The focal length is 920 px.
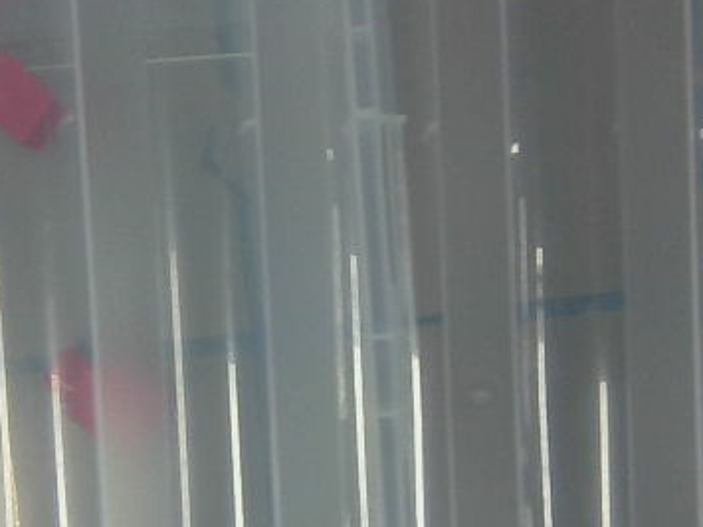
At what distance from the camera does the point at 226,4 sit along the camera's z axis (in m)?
0.313

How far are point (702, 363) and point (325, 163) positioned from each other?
0.147 m

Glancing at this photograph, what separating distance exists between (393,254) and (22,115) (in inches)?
5.30

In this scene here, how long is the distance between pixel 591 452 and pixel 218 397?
5.14 inches

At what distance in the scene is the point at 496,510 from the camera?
1.040 feet

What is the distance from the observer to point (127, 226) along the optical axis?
313 millimetres

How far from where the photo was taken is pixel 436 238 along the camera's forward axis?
1.035 ft

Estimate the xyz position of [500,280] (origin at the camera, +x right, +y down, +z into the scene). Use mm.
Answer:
(51, 6, 316)

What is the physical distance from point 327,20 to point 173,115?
6.2cm

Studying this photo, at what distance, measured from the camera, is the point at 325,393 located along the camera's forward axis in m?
0.315

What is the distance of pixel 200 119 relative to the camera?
1.028ft

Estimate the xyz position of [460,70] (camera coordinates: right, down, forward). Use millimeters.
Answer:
(37, -66, 315)

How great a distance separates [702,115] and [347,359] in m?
0.146

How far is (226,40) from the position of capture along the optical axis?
0.313 m

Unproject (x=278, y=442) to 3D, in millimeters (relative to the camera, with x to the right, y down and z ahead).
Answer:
(-25, 62, 315)

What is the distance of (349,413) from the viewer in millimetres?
316

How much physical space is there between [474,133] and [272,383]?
110 millimetres

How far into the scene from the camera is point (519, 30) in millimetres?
315
